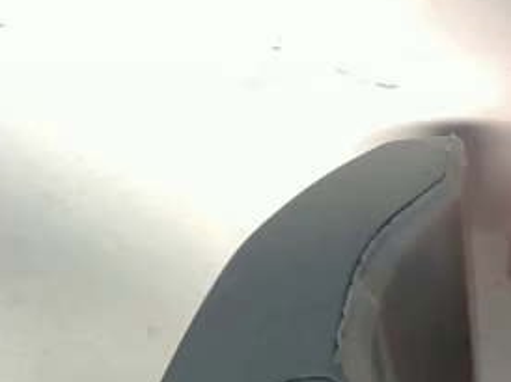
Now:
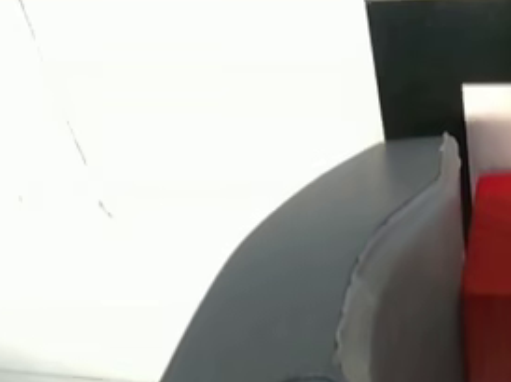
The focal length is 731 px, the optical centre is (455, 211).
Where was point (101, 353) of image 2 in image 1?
out of view
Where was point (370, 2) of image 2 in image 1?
out of view
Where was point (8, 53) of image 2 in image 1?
out of view
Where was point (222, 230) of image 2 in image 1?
out of view
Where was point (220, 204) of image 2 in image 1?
out of view
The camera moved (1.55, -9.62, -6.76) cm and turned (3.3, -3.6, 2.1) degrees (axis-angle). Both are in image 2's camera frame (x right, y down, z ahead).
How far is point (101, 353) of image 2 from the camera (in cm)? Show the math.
In image 1: out of view, so can't triangulate
Depth ≈ 21.1 cm
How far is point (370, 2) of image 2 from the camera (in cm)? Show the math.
In image 1: out of view, so can't triangulate
Depth ≈ 14.3 cm
